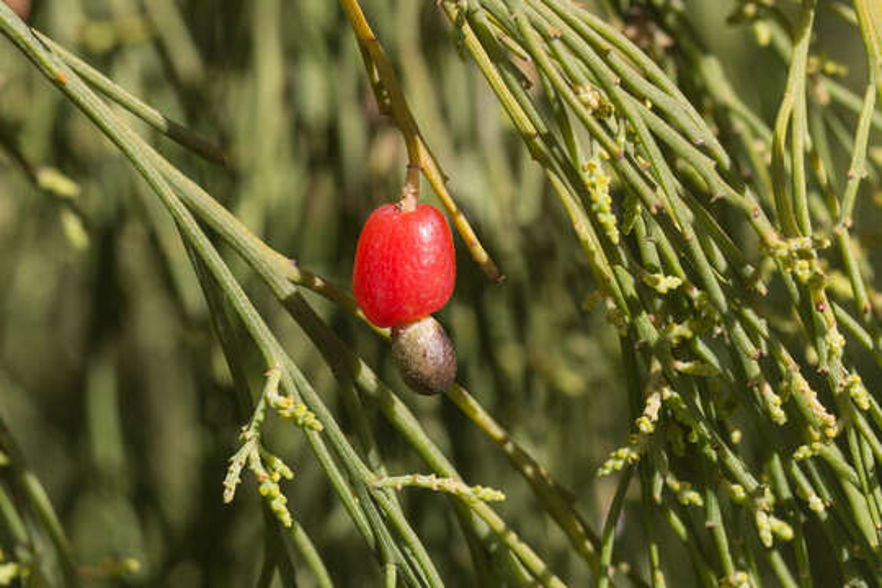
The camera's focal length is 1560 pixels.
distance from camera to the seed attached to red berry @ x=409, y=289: 10.2 centimetres.
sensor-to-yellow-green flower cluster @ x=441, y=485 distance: 10.1 centimetres.
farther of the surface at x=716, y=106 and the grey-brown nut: The surface at x=716, y=106.
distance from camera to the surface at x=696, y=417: 10.2 centimetres.
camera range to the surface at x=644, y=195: 9.9 centimetres.
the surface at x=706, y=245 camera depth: 10.1 centimetres.
